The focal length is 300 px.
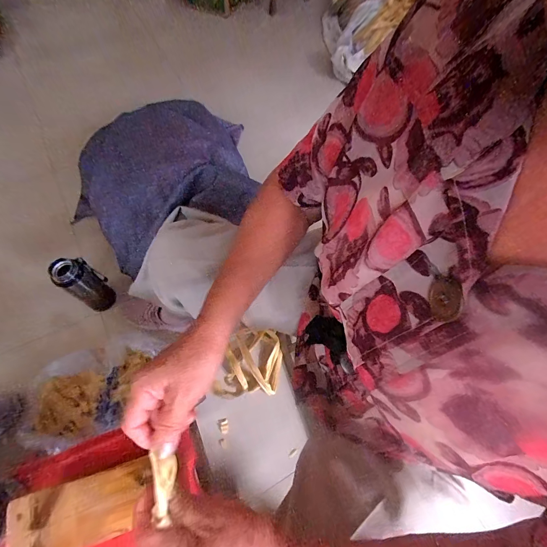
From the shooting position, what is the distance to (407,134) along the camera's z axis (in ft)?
0.706

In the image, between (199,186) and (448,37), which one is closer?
(448,37)

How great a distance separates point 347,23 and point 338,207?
58.51 inches

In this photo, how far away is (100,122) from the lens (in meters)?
2.073

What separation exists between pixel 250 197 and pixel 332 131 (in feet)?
1.923

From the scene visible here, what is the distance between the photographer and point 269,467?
71.1 centimetres

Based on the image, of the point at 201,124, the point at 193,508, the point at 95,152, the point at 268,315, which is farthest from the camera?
the point at 201,124

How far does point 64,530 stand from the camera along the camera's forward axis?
0.915ft

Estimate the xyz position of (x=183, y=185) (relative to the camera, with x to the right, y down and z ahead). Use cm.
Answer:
(-23.7, -23.2, 77.8)

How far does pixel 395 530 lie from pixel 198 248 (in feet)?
1.325

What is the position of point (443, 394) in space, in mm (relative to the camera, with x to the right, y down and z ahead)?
(119, 85, 208)

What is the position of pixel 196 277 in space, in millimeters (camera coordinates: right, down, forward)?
(-112, 5, 431)

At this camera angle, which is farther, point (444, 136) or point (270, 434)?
point (270, 434)

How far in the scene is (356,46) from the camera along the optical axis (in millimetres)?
1235

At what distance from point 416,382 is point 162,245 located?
13.64 inches

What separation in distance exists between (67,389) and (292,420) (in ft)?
1.795

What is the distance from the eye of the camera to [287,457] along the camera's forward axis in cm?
72.4

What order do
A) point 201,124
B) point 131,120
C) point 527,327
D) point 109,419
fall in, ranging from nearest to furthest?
1. point 527,327
2. point 109,419
3. point 131,120
4. point 201,124

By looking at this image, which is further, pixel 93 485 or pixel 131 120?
pixel 131 120

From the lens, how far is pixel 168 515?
0.831 ft

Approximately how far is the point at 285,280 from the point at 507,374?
0.308 meters

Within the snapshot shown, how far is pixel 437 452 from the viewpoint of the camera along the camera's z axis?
225 millimetres

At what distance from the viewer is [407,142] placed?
21.6 centimetres
